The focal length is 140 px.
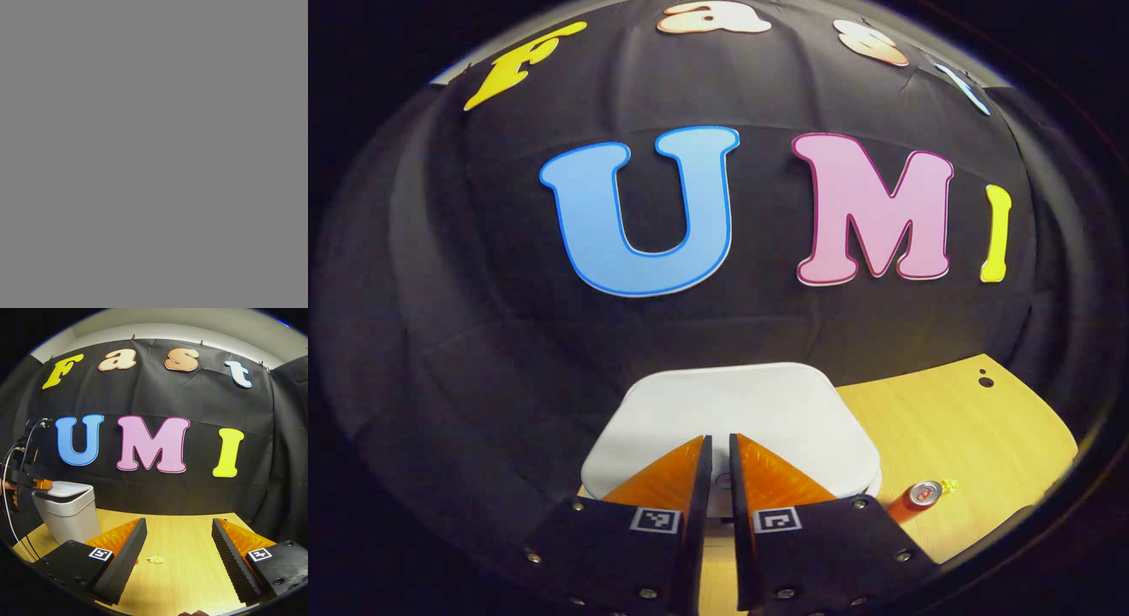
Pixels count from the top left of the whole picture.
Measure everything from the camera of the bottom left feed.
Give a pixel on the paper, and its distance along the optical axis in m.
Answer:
(155, 559), 0.408 m

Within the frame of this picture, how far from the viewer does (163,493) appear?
29.64 inches

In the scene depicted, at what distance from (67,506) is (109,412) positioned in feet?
1.801

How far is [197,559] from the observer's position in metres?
0.393

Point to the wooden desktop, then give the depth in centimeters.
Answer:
(178, 530), 63.0 centimeters

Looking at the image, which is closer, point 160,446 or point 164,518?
point 160,446

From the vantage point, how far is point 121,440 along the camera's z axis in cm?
69.1

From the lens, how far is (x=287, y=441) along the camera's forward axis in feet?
1.898

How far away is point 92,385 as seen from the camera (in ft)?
2.045

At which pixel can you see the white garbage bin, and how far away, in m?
[68,518], 0.345 m

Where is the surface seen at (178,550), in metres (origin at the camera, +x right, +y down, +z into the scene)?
(0.090, 0.429, 0.473)

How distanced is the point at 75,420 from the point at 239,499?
1.154 metres

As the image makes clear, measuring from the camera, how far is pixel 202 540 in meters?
0.527

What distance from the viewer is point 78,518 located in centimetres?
37.7

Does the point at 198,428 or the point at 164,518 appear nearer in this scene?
the point at 198,428

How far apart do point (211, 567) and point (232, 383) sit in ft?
3.701

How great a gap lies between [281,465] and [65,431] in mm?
1401

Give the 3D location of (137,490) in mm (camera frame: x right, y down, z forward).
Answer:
(-92, 178, 752)

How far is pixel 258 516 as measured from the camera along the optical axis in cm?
75.7

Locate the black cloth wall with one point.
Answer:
(306, 449)
